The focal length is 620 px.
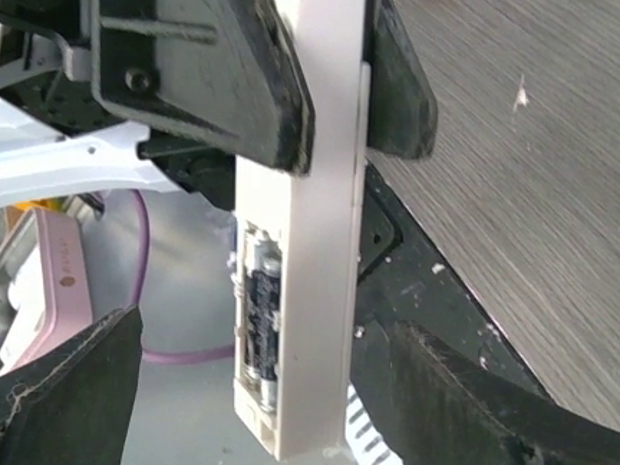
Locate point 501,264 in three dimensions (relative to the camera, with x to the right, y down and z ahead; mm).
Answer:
(112, 19, 370)

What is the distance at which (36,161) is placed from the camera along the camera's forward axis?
15.72 inches

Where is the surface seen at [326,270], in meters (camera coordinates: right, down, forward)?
(0.004, 0.009, 0.148)

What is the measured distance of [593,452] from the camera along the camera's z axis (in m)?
0.069

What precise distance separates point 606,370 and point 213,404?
31.3 centimetres

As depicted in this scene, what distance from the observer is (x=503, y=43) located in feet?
1.332

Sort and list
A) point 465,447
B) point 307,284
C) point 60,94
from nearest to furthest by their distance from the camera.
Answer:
point 465,447, point 307,284, point 60,94

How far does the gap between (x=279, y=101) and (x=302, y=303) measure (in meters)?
0.051

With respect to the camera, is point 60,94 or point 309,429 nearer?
point 309,429

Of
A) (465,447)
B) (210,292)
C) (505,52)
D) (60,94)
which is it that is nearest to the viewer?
(465,447)

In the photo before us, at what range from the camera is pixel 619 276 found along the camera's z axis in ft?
1.064

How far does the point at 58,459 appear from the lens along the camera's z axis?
0.088 m

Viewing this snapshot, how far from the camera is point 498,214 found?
38.0 centimetres

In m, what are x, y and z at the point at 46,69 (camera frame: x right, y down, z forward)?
(-0.126, -0.077, 0.291)

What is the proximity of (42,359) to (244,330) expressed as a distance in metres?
0.069

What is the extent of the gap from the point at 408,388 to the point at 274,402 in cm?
4.7

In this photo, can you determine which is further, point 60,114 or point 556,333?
point 556,333

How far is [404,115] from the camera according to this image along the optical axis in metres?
0.139

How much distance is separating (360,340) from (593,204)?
168 millimetres

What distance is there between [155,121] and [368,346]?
290mm

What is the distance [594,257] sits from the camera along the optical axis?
1.101 feet

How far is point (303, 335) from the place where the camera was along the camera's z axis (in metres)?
0.151

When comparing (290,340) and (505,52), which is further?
(505,52)
